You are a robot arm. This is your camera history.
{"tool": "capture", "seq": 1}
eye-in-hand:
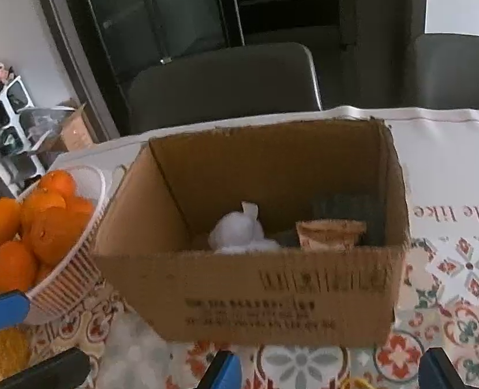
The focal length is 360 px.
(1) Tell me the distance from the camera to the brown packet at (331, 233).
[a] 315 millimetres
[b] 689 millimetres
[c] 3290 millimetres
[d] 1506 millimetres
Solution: a
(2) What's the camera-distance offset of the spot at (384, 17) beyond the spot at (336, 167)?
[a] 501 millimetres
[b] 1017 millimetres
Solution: b
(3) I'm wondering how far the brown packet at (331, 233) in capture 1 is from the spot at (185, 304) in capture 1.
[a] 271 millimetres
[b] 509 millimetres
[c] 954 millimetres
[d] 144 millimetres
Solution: d
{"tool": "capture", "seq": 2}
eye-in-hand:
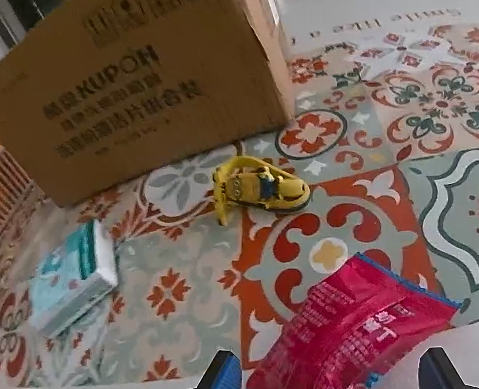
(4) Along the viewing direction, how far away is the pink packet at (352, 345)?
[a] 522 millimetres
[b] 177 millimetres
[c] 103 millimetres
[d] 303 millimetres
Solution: c
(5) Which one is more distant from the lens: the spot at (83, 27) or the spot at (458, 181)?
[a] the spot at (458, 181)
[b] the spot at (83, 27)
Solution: b
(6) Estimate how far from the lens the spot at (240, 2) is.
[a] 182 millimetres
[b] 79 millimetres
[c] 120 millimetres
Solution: a
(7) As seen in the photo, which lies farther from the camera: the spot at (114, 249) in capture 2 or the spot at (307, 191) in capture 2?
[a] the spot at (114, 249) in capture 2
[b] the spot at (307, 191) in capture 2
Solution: a
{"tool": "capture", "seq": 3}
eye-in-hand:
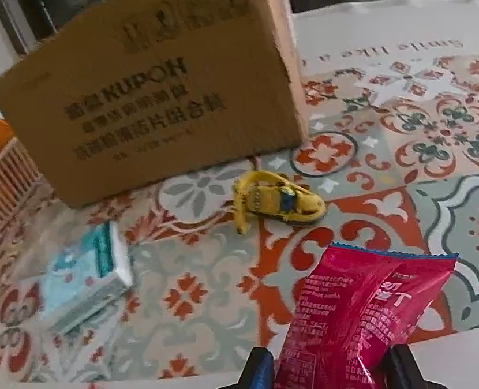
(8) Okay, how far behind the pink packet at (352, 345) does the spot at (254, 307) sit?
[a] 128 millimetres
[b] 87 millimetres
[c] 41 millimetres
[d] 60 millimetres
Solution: b
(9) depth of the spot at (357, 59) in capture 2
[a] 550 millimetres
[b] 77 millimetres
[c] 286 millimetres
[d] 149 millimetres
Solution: c
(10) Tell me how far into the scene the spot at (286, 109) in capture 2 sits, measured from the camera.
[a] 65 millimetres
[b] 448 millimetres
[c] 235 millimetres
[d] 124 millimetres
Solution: c
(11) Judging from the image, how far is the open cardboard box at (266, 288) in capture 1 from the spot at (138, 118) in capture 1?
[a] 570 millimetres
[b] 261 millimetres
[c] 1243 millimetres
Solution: a
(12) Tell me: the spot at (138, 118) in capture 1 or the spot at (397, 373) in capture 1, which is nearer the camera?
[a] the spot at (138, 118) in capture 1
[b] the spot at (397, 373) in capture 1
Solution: b
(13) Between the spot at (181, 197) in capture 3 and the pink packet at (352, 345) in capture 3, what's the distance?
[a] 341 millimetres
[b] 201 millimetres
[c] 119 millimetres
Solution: b
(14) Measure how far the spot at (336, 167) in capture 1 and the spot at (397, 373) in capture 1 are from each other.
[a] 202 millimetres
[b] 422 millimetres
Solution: a
